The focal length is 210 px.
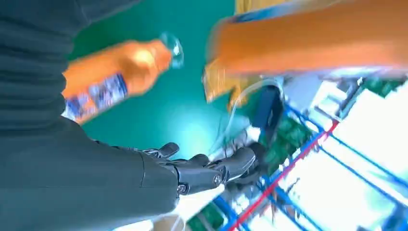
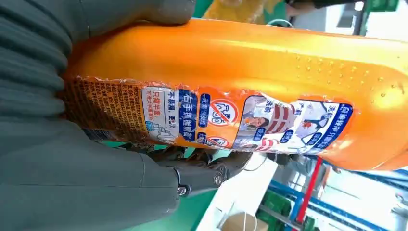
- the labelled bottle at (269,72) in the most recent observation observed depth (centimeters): 9.8
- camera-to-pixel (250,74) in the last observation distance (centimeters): 9.8
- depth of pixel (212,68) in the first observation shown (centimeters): 55.3
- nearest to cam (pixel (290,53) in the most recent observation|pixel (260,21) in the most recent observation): pixel (290,53) in the most recent observation
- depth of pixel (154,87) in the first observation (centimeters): 46.0
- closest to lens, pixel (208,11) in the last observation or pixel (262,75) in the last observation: pixel (262,75) in the last observation
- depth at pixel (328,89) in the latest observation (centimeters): 9.8
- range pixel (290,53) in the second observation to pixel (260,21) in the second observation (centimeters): 66.2
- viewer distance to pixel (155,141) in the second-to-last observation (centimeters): 58.4
